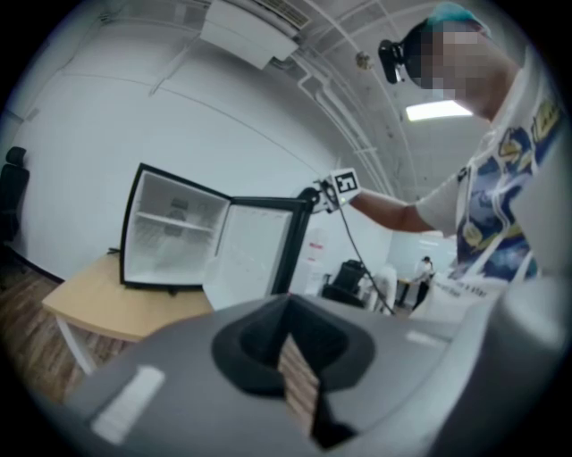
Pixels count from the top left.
The distance between the lens and pixel (342,112) is 125.6 cm.
Measured from the camera, pixel (188,169) is 101.1 cm away.
The depth of pixel (344,185) is 32.5 cm.
A string stretched from pixel (344,185) to pixel (342,112) would measure 168.1 cm.
Measured from the camera, pixel (394,185) is 309.5 cm away.
From where the picture was taken, pixel (296,339) is about 8.9 cm away.
